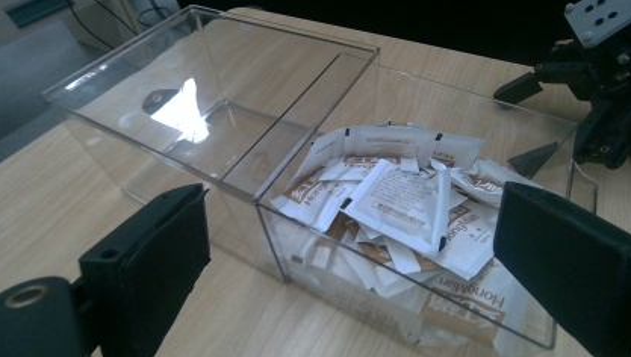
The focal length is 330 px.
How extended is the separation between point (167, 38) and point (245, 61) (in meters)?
0.072

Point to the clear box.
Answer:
(224,96)

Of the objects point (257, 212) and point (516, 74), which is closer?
point (257, 212)

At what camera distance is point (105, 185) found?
319 millimetres

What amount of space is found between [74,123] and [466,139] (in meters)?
0.275

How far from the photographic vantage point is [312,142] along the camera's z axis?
0.237 metres

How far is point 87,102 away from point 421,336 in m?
0.290

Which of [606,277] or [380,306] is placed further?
[380,306]

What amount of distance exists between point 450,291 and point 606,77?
0.218 meters

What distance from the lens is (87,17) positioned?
57.00 inches

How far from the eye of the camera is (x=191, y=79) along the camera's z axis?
0.337 m

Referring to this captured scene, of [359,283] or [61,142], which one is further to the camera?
[61,142]

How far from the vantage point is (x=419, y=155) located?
0.838 ft

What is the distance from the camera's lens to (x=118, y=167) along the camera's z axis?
0.817 feet

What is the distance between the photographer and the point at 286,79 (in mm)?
317

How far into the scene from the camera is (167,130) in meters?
0.351

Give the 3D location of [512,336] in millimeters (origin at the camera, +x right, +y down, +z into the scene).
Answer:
(80, 64, 131)

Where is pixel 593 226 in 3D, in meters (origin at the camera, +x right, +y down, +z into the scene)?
(0.058, 0.010, 0.068)
